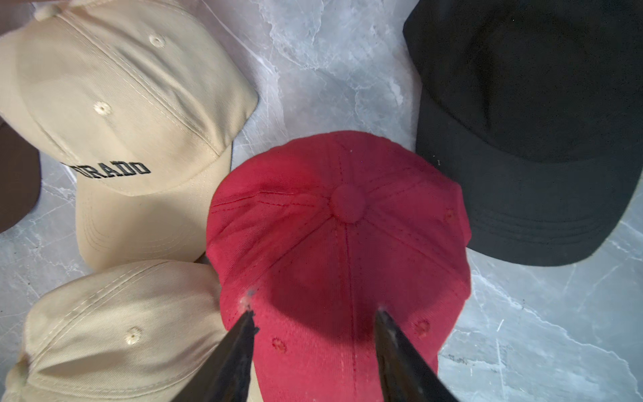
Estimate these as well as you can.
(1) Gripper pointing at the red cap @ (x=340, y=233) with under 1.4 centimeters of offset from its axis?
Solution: no
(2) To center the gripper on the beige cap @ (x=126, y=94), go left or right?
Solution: Left, that's it.
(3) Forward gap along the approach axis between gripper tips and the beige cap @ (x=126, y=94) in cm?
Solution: It's 10.9 centimeters.
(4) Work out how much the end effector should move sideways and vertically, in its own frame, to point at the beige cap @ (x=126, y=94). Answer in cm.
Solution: Move 13.5 centimeters left and 7.7 centimeters up.
